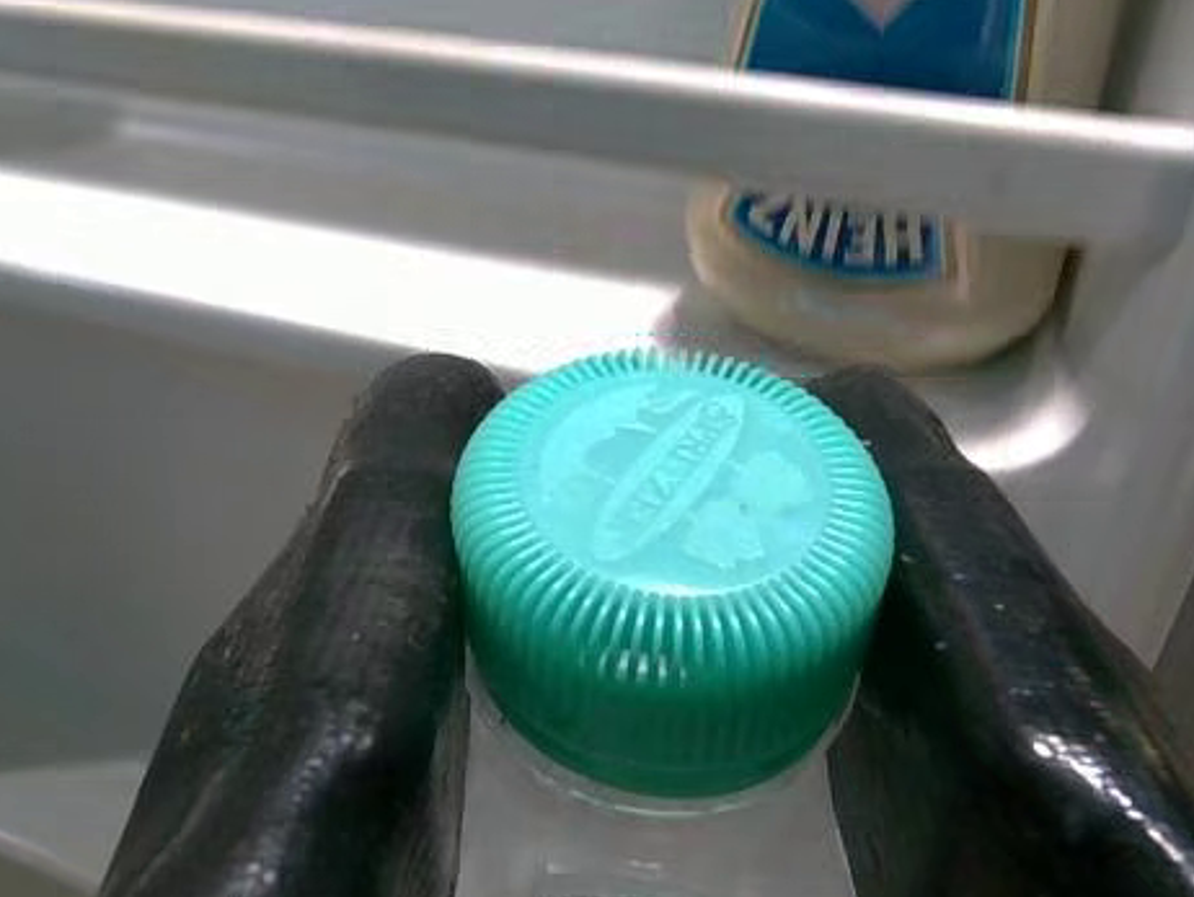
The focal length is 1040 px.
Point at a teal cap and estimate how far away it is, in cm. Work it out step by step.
Location: (670, 518)
Edges: (671, 355), (671, 797)
Span in pixels = 797 - 355 = 442 px
Physical span: about 3.2 cm
Distance from the camera = focal length * physical span / span in pixels = 1040 * 3.2 / 442 = 7.5 cm
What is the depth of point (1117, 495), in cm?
14.7
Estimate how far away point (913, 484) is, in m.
0.074
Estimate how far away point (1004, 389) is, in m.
0.158
